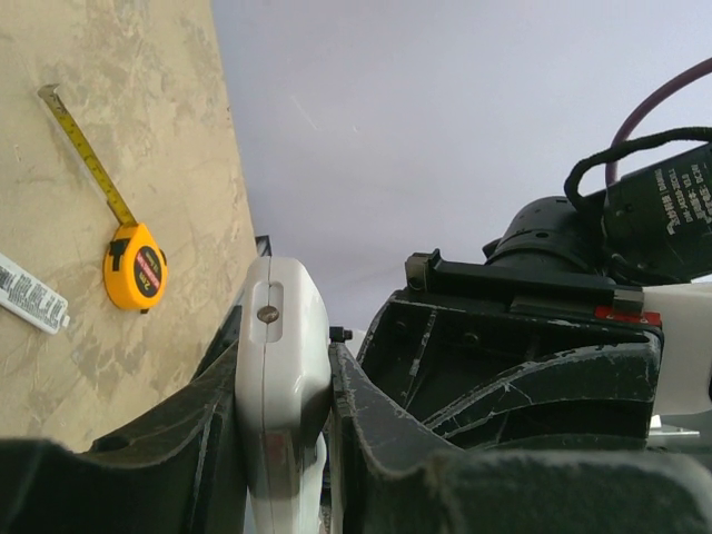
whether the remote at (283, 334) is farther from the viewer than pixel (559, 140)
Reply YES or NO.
NO
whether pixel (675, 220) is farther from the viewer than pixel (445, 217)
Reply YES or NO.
NO
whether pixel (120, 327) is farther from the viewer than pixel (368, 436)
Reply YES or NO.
YES
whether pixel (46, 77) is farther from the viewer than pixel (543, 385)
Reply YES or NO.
YES
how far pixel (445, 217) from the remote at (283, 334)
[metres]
Around 0.690 m, point to point.
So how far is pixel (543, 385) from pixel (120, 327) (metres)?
Close to 0.300 m.
